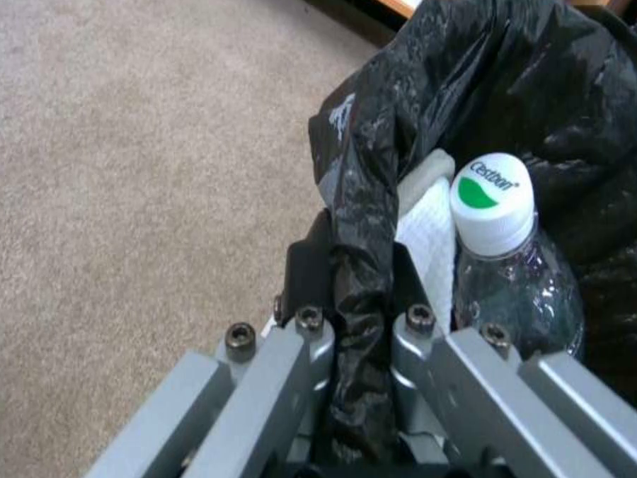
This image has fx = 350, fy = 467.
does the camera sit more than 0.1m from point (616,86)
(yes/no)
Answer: Yes
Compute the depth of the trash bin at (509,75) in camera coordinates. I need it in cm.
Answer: Maybe 16cm.
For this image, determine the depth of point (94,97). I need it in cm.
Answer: Maybe 54cm.
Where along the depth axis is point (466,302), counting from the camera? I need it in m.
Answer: Maybe 0.17m.
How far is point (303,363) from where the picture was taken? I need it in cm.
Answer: That's 9cm.
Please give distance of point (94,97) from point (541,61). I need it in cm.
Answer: That's roughly 61cm.
